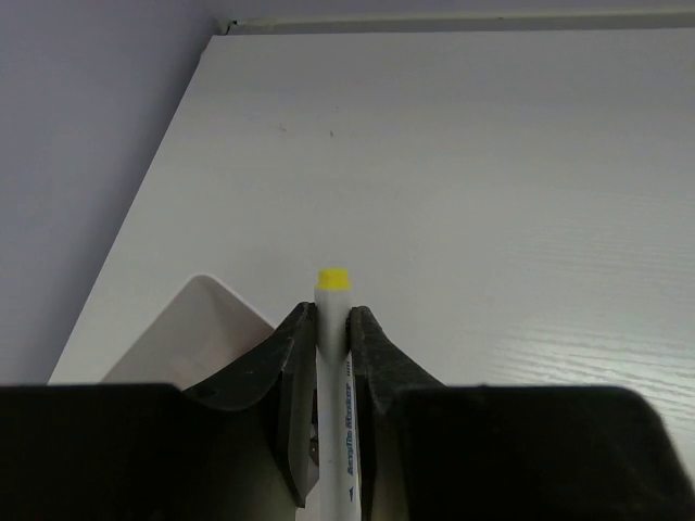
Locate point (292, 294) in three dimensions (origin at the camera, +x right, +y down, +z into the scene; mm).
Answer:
(-45, 22, 330)

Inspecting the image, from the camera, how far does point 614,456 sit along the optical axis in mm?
30

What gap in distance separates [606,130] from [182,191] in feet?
1.209

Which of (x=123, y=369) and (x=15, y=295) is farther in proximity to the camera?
(x=15, y=295)

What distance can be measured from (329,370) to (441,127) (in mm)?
289

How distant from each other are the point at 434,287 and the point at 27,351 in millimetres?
334

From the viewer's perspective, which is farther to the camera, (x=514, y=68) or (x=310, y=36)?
(x=310, y=36)

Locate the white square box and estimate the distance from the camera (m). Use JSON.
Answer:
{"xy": [201, 338], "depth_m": 0.227}

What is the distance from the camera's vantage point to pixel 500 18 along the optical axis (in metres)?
0.436

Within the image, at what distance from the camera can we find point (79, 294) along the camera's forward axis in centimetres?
38.4

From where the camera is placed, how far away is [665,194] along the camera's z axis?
306 mm

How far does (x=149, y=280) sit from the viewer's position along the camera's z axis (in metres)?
0.361

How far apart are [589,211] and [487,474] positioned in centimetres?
33.2

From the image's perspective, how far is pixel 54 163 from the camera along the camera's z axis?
349 mm

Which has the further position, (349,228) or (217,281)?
(349,228)

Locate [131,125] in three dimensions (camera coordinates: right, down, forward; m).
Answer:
(-0.218, -0.141, 0.419)

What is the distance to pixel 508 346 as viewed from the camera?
28.3 centimetres

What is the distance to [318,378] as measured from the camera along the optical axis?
144mm
